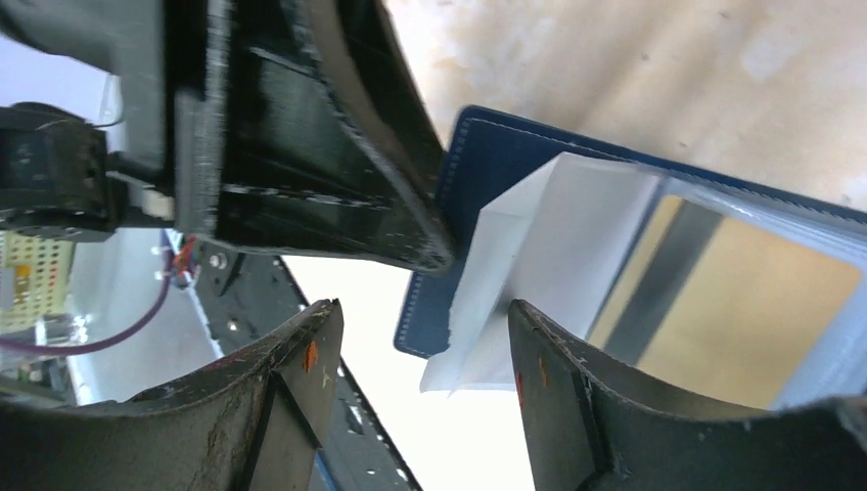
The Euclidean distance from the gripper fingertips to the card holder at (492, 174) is 51 millimetres.
